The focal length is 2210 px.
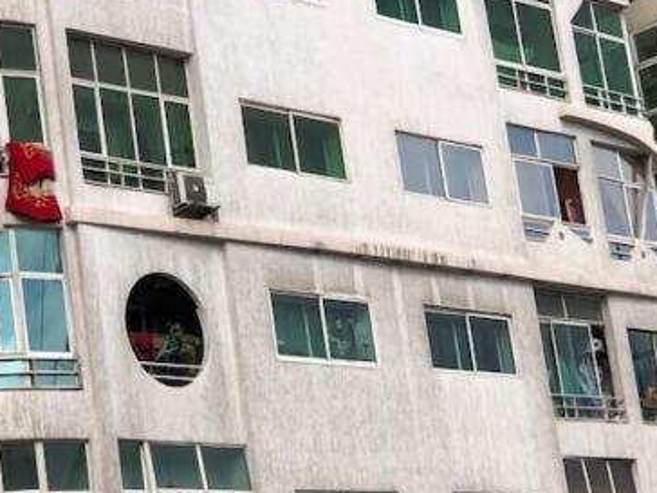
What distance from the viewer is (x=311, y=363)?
29971mm

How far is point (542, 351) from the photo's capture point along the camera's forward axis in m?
33.5

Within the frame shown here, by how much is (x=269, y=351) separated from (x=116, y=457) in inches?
128

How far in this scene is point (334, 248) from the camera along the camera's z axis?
30710 millimetres

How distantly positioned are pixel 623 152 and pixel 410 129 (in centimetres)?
531

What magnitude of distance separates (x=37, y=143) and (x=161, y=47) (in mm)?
2695

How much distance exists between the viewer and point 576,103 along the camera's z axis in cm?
3577

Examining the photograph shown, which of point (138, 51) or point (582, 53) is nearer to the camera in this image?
point (138, 51)

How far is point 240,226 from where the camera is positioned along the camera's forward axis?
2964cm

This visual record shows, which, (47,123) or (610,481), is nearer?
(47,123)

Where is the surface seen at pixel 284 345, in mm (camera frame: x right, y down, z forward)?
(-596, 1338, 29838)

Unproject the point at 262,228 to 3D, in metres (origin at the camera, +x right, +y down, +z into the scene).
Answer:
(-0.89, -0.24, 29.96)

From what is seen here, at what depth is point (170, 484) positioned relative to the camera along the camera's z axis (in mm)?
27863

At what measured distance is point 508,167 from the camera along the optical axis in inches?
1341

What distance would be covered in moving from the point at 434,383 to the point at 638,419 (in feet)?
15.7

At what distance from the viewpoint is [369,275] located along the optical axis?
103 ft

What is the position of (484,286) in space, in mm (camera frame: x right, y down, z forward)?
(2318, 589, 32925)

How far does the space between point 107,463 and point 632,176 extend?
42.8 ft

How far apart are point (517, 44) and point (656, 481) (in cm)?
724

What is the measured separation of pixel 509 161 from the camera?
112 feet

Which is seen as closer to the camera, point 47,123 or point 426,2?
point 47,123
